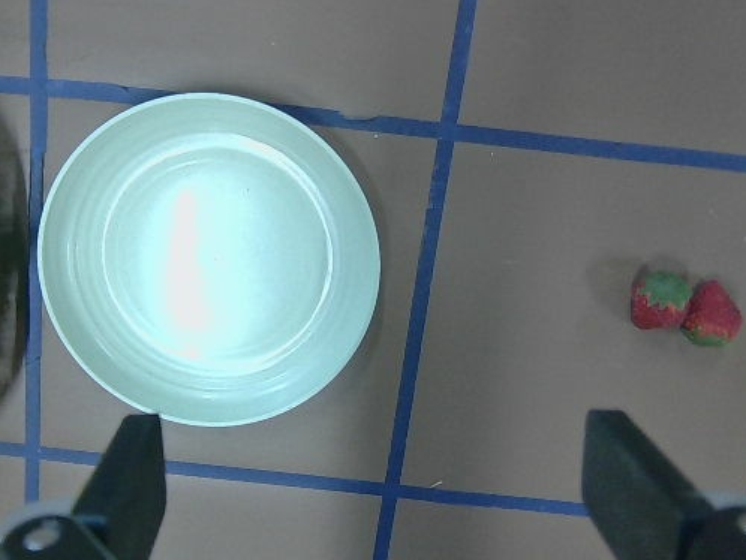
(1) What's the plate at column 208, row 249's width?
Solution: Around 196 millimeters
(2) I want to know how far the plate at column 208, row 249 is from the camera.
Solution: Around 420 millimeters
